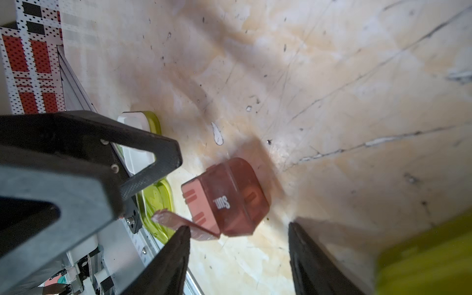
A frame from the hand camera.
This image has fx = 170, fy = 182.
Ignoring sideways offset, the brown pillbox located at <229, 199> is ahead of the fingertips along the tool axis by 7 mm.
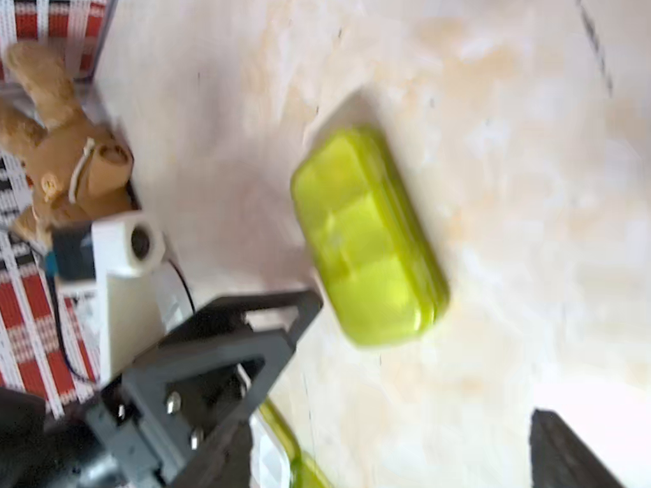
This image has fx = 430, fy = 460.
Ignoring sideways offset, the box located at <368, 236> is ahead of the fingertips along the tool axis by 113 mm.
